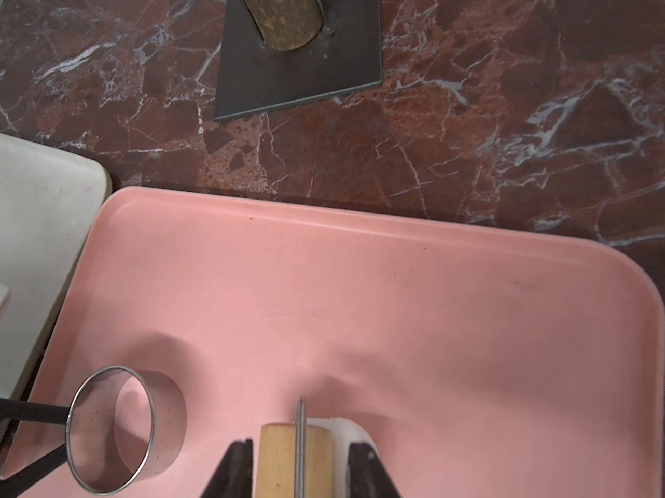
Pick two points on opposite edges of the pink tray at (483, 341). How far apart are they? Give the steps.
Actual span ≈ 39.1 cm
Edges: (38, 375), (662, 392)
Span in pixels = √((662 − 38)² + (392 − 375)²) = 624 px
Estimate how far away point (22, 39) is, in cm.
46.1
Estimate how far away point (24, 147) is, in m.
0.381
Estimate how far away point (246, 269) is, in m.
0.254
